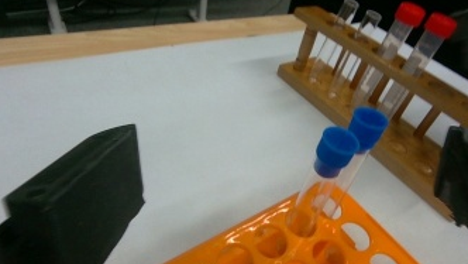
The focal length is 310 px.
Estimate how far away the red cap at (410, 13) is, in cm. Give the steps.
True span ≈ 2.1 cm
Edge pixels: (398, 7), (422, 19)
Span in pixels = √((422 − 398)² + (19 − 7)²) = 27 px
Distance from the camera = focal length × true span / span in pixels = 310 × 2.1 / 27 = 24.1 cm
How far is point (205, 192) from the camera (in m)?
0.232
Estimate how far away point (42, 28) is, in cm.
150.1
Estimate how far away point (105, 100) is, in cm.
28.7
